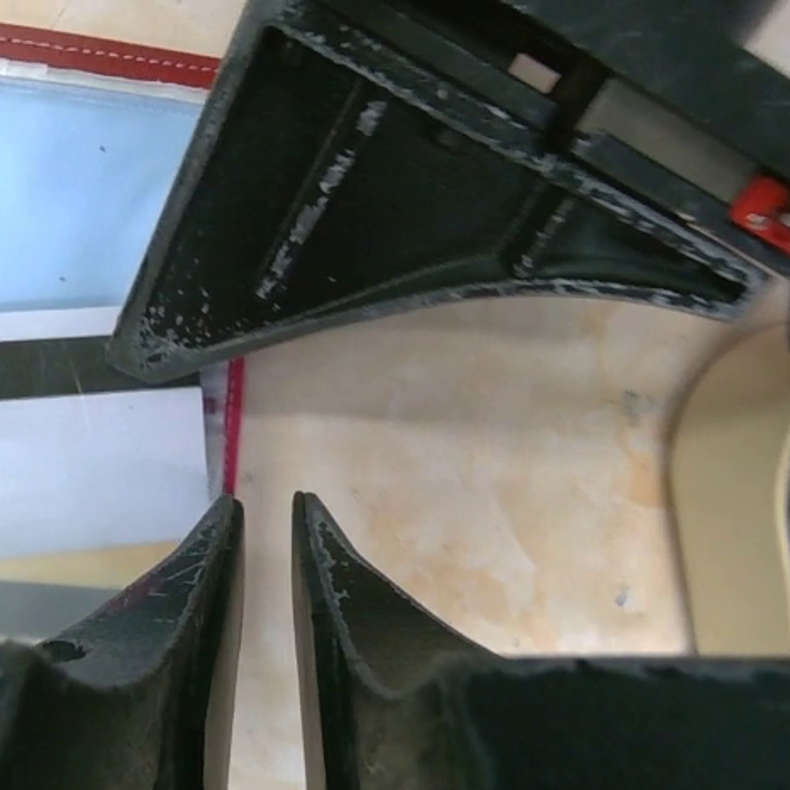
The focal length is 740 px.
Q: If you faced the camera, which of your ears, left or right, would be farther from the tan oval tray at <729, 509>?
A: Right
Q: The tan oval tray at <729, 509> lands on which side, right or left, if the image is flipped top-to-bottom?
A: Right
